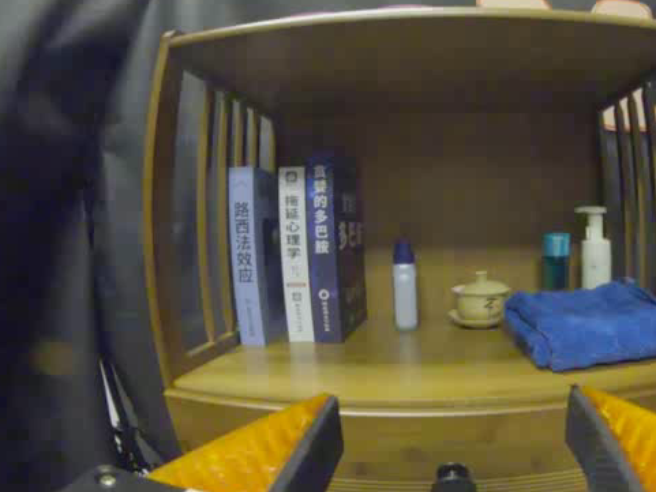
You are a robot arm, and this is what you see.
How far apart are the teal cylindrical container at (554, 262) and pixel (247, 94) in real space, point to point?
0.506 meters
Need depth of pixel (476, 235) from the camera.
0.668 meters
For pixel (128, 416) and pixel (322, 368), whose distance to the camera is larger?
Pixel (128, 416)
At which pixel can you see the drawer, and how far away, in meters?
(452, 449), 0.332 meters
